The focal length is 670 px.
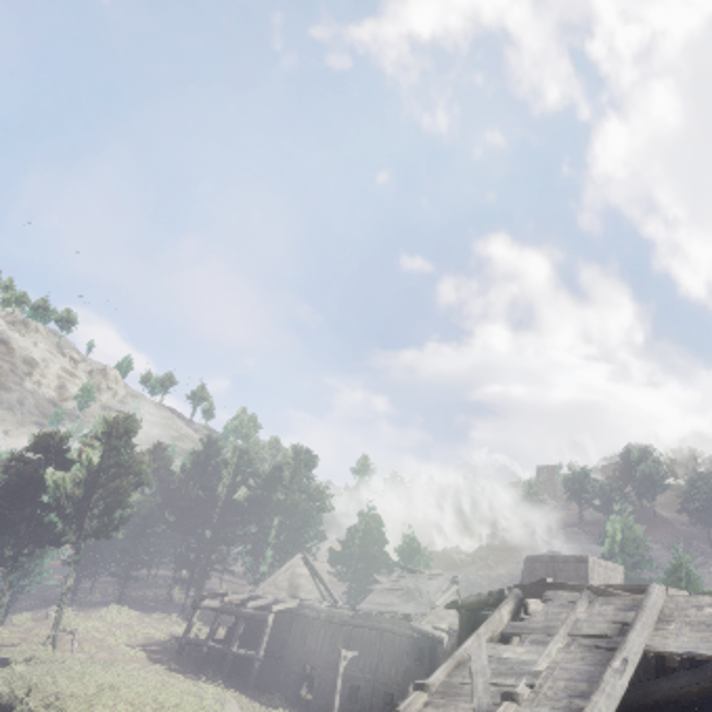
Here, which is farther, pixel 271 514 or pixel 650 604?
pixel 271 514

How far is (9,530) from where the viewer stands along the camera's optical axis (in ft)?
160

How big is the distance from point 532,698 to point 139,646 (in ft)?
138

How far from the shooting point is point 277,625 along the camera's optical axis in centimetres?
5051

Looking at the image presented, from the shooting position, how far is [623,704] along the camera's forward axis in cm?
1713

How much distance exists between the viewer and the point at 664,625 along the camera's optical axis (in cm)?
1782

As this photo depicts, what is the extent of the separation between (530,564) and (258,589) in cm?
2128

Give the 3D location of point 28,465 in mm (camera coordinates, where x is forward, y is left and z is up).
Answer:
(50027, 20317, -6472)

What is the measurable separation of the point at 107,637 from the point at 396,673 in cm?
2059

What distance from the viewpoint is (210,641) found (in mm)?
50690

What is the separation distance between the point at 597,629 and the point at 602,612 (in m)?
0.82

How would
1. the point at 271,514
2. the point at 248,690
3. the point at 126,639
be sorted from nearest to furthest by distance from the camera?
the point at 248,690, the point at 126,639, the point at 271,514

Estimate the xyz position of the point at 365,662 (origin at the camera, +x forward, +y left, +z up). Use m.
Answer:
(45.57, -1.40, -18.31)

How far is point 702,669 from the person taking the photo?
53.2 feet

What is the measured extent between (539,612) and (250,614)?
1270 inches

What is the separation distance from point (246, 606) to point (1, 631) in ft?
56.1

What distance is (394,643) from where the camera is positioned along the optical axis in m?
44.8

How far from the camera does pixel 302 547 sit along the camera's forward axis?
7618 cm

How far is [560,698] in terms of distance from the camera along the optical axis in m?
16.3

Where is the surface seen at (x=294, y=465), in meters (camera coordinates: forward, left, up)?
(72.01, 5.04, -10.36)

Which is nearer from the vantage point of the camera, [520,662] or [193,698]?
[520,662]

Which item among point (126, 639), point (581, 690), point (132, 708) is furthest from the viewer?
point (126, 639)

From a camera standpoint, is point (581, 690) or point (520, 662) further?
point (520, 662)
